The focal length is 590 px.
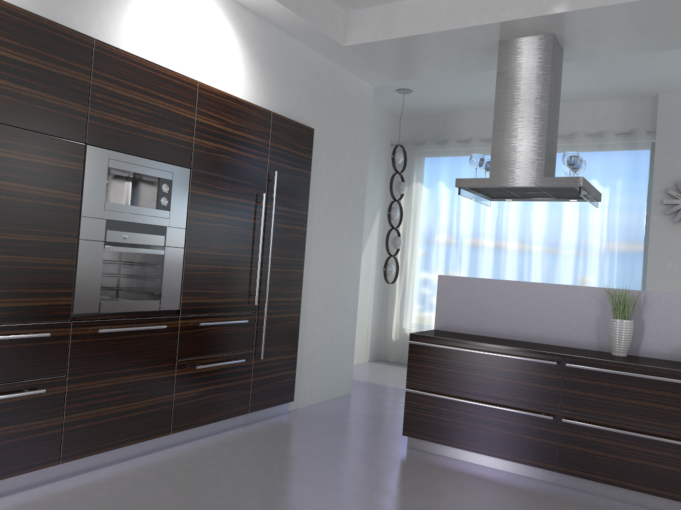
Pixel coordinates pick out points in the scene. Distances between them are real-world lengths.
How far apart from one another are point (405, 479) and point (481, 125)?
5346 millimetres

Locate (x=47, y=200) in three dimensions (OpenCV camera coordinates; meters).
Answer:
(-1.56, -0.29, 3.14)

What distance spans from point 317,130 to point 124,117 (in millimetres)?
2133

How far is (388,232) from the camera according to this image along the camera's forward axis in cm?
708

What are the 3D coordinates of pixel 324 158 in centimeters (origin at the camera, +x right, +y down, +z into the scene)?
(-14, -90, 546)

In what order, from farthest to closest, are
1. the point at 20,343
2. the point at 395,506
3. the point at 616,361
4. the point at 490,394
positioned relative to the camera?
the point at 490,394 > the point at 616,361 > the point at 395,506 > the point at 20,343

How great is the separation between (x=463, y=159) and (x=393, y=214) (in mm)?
1531

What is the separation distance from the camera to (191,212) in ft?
13.2

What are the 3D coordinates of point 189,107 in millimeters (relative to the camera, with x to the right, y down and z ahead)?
(-1011, -985, 3943)

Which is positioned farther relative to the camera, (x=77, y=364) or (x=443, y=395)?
(x=443, y=395)

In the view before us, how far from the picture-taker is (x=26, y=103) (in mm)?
3016

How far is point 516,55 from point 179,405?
143 inches

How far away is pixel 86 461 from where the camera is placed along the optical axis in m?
3.48

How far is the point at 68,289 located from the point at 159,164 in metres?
0.98

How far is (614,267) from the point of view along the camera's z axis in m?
6.84

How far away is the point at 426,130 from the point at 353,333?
11.5ft

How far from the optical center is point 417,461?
13.4 ft

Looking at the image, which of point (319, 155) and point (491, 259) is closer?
point (319, 155)

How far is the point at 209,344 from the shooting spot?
13.9 ft

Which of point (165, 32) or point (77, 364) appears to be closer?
point (77, 364)

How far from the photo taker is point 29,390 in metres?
3.11

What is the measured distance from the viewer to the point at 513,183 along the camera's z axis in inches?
180

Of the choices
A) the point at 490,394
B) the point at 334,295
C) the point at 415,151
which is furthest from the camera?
the point at 415,151
